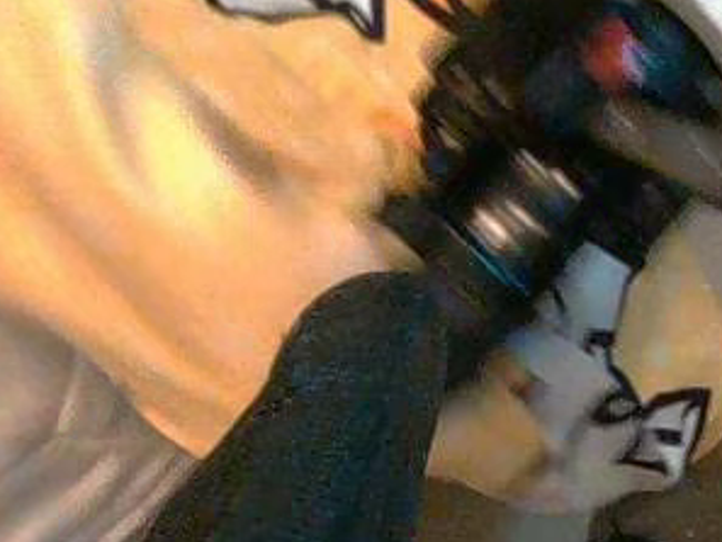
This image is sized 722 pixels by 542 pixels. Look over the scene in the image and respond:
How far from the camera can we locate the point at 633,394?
0.292 m

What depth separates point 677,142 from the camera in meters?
0.176

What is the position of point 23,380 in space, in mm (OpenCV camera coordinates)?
(-96, 32, 311)

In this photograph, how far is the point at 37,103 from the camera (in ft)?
0.595

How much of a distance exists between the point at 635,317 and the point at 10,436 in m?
0.205

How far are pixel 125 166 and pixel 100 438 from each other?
0.171 metres

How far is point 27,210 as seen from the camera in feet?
0.646

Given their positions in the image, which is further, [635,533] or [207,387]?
[635,533]

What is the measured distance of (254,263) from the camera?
18.0 centimetres

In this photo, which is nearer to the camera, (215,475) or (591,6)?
(215,475)

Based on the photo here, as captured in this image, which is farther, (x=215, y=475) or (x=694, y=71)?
(x=694, y=71)

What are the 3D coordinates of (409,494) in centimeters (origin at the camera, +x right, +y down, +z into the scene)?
(0.4, 1.9, 8.4)

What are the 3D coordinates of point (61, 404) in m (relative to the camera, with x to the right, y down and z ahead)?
(-0.088, 0.040, 0.319)

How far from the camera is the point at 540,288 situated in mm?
207

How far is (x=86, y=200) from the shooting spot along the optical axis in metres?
0.186

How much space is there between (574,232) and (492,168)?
0.022 m

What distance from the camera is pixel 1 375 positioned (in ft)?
1.010

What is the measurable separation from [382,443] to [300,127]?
0.909 ft

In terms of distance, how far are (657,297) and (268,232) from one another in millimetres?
220

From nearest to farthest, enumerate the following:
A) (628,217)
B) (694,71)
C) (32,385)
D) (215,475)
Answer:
(215,475)
(694,71)
(628,217)
(32,385)

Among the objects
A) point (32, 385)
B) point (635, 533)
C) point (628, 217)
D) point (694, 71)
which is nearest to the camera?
point (694, 71)

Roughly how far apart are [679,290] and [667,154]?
0.198m

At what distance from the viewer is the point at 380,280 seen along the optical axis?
0.318ft
